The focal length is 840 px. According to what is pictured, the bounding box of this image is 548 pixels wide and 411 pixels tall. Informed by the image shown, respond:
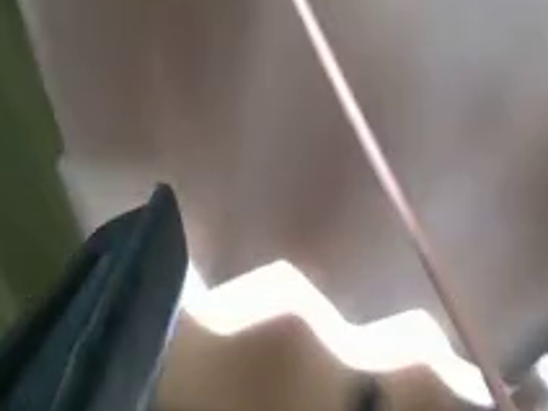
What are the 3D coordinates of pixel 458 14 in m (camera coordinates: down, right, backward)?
(-0.135, 0.131, -0.585)

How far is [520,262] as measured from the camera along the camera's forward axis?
0.874 m

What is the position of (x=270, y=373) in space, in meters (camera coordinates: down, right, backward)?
(0.208, -0.002, -1.036)

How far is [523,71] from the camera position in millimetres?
620

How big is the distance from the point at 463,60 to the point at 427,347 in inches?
21.56

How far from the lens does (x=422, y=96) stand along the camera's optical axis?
66.8cm

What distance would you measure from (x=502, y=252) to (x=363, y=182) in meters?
0.187

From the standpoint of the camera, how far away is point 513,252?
854mm

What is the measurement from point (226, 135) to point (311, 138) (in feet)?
0.255

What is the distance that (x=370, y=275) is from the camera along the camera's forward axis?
37.69 inches

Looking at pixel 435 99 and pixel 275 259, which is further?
pixel 275 259

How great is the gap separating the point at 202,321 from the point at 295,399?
0.150 meters

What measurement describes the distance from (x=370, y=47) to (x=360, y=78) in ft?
0.120

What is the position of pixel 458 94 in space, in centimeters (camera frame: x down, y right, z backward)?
(-8.9, 14.9, -65.9)

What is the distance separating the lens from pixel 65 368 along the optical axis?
12.1 cm

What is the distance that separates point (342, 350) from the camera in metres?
1.061

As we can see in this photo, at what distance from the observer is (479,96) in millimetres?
653

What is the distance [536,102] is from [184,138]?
1.046 ft

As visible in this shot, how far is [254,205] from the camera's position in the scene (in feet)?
2.850
